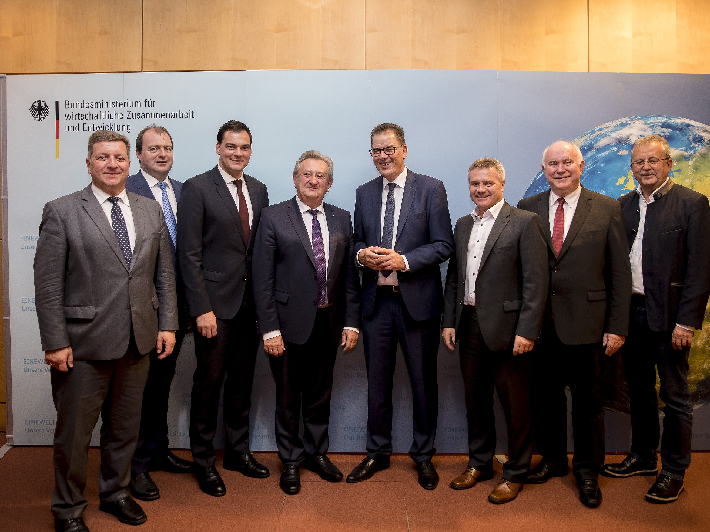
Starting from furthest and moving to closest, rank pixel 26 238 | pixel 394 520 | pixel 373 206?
pixel 26 238, pixel 373 206, pixel 394 520

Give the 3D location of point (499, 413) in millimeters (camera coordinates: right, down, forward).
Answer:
(1155, 1185, 3226)

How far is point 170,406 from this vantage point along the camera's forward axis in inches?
130

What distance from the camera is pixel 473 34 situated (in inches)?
139

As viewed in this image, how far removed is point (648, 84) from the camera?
3.19 m

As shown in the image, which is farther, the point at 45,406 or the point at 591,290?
the point at 45,406

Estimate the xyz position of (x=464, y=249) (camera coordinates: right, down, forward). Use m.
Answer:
(0.70, -0.11, 2.56)

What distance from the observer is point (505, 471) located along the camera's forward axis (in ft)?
8.26

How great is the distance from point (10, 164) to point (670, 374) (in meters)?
5.05

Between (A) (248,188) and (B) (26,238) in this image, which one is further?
(B) (26,238)

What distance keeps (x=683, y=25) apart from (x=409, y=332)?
12.2 ft

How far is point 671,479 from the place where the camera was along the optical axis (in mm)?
2490

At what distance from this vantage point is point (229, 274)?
2628mm

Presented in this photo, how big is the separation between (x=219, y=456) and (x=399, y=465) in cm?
136

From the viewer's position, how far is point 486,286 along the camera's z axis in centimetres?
241

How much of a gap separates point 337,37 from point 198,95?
1289 mm

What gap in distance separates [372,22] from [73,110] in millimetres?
2568

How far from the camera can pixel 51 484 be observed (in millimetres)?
2822

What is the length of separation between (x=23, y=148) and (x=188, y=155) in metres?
1.33

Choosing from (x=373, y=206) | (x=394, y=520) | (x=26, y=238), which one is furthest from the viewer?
(x=26, y=238)

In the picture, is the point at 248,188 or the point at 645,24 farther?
the point at 645,24

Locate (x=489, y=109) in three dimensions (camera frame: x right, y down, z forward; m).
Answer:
(1.07, -1.24, 3.19)

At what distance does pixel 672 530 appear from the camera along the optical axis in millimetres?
2199
